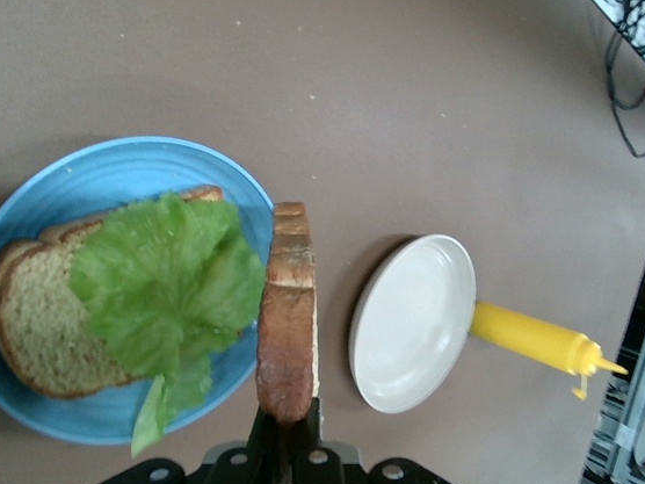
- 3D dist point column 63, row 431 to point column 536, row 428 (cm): 92.8
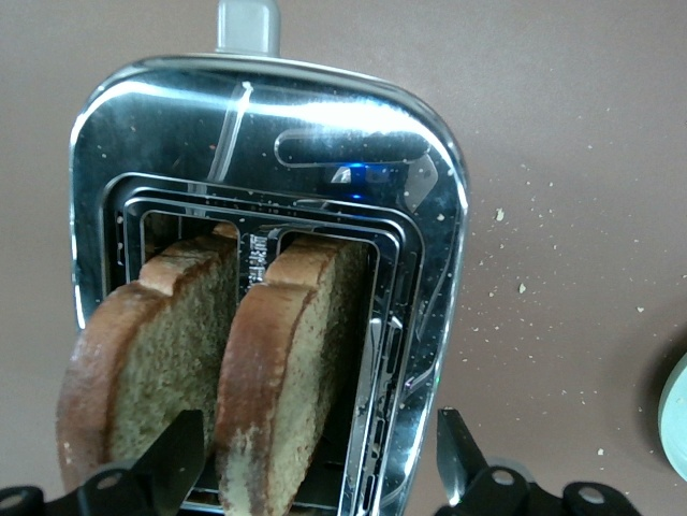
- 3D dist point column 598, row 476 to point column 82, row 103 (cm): 55.9
